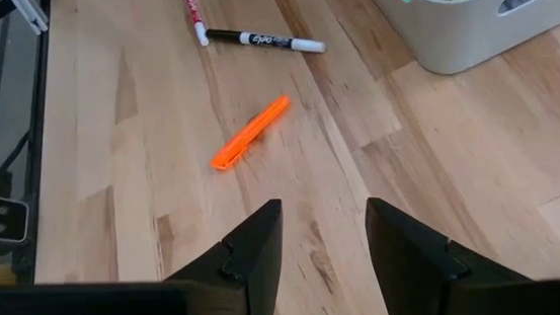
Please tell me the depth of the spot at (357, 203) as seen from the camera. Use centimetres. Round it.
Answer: 23 centimetres.
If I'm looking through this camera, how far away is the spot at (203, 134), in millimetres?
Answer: 313 millimetres.
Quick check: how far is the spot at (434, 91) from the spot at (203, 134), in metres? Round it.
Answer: 0.20 metres.
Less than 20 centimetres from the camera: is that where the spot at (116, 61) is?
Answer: No.
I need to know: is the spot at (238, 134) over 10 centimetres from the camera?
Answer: Yes.
